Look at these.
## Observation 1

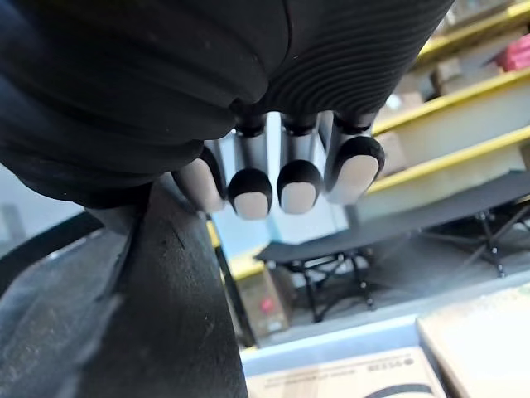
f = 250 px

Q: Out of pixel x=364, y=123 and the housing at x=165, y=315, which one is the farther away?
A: pixel x=364, y=123
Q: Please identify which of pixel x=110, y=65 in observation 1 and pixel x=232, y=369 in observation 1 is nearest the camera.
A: pixel x=110, y=65 in observation 1
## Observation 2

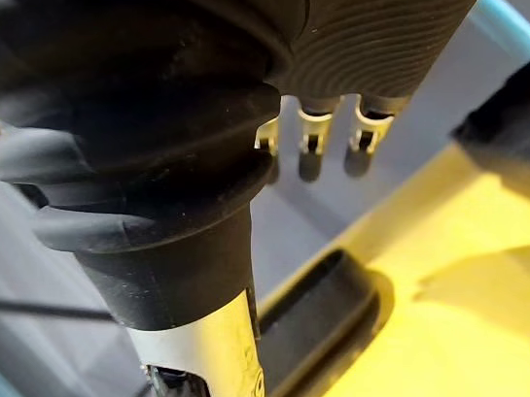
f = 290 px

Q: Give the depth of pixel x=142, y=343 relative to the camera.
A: 7.8 centimeters
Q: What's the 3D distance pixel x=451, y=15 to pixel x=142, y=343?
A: 10.8 centimeters
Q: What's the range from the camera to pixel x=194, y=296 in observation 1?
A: 8.3 centimeters
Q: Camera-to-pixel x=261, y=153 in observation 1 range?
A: 12.1 centimeters
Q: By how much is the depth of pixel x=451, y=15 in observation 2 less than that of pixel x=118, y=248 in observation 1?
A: 2.1 centimeters
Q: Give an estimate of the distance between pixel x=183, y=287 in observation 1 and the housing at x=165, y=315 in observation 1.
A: 1.5 centimeters
